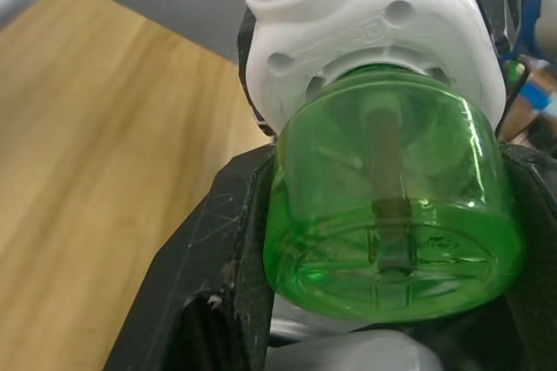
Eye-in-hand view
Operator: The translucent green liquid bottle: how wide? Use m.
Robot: approx. 0.038 m
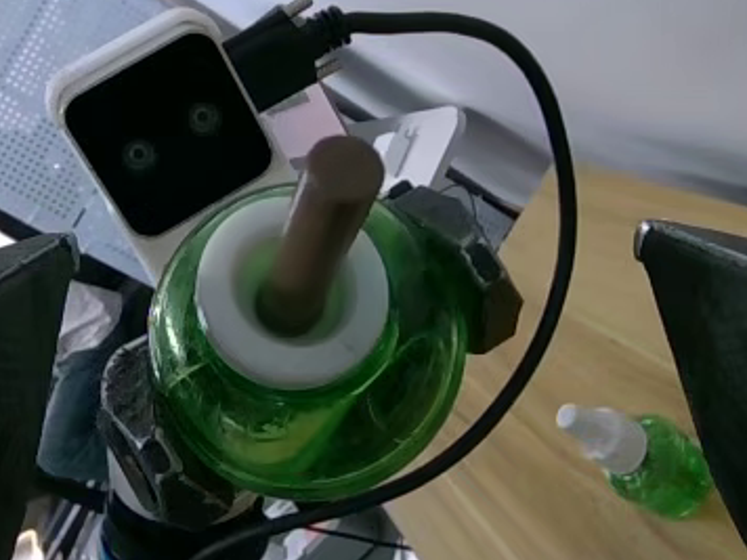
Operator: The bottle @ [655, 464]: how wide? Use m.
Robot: approx. 0.048 m
